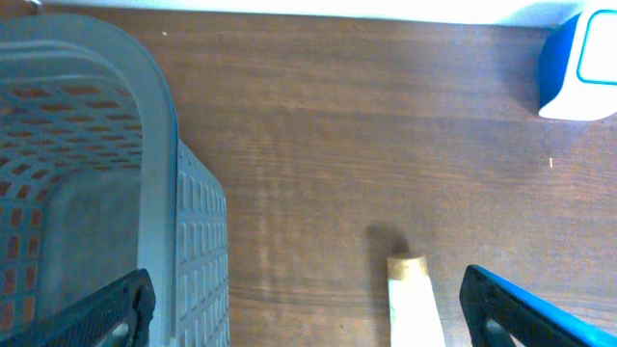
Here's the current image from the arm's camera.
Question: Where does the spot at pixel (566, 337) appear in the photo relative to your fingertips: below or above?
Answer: below

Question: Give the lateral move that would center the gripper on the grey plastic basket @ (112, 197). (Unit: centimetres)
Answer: 27.4 left

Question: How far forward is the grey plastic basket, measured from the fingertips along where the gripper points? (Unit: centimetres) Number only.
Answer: 30.1

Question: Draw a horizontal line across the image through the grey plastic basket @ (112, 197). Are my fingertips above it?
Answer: no

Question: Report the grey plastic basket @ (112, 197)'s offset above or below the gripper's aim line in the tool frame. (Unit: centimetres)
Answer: 14.6 down

